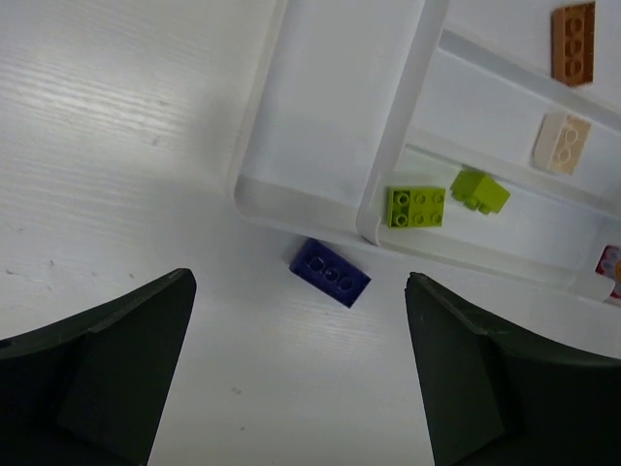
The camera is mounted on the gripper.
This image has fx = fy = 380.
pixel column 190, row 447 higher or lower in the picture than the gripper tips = lower
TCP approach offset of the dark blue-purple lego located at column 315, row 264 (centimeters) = 9.4
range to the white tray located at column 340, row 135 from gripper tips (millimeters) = 172
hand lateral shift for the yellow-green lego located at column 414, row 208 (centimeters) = right by 8.7
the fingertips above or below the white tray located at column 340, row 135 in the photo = below
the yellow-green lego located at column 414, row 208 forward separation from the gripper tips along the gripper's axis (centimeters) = 12.6
